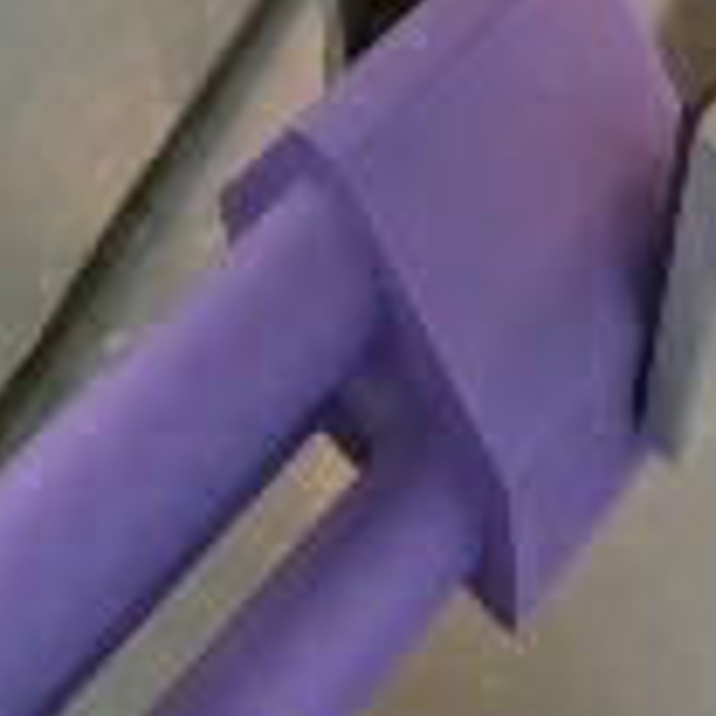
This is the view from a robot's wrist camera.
what depth is the point at (230, 65) at
Measure in m. A rough figure will do. Answer: 0.34 m.
which one closer to camera, the point at (347, 127) or the point at (141, 285)? Answer: The point at (347, 127).
Where along the depth axis is the point at (313, 10), counting from the camera in m? A rough figure will do. Answer: 0.34 m.
Quick one: depth of the point at (485, 588) in m? A rough figure will do. Answer: 0.14 m.
I need to know which is nearer the camera, the point at (92, 230) or the point at (354, 127). Answer: The point at (354, 127).
what's the real distance the point at (485, 588) to the point at (354, 127)
Measure in m. A rough figure will do. Answer: 0.05 m.
How far off is the point at (230, 65) from the point at (347, 127) in m? A rough figure will do. Answer: 0.22 m.
